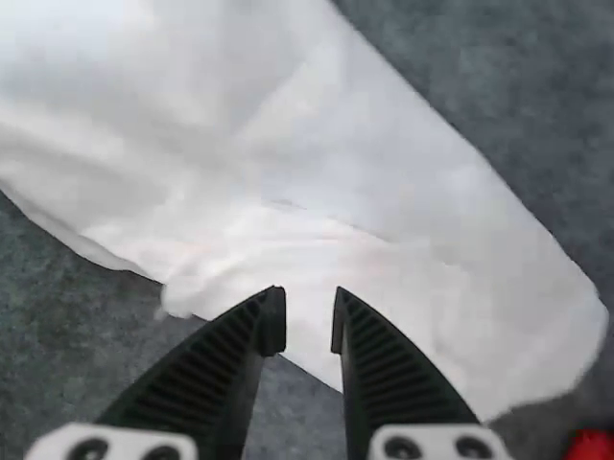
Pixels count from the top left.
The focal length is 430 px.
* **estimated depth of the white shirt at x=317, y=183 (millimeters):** 190
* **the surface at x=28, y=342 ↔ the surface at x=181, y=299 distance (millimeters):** 79
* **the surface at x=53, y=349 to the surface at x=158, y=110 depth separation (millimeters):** 39
